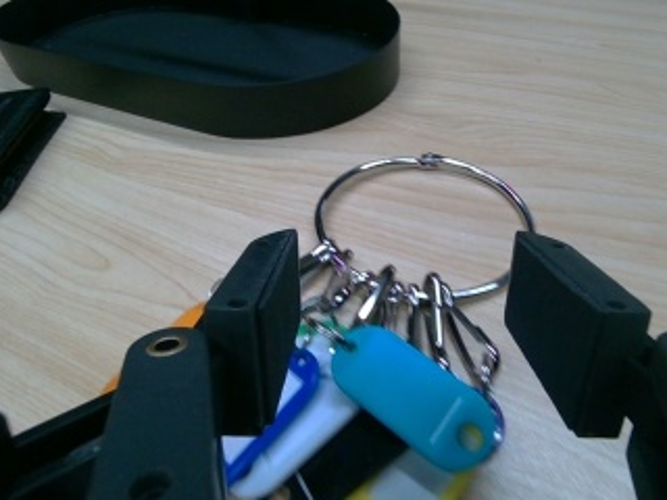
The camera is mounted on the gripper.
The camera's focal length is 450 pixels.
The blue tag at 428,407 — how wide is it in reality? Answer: 2.0 cm
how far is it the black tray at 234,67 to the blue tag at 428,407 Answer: 26.9 cm
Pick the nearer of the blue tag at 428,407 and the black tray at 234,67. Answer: the blue tag
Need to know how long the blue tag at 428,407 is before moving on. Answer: 4.6 cm
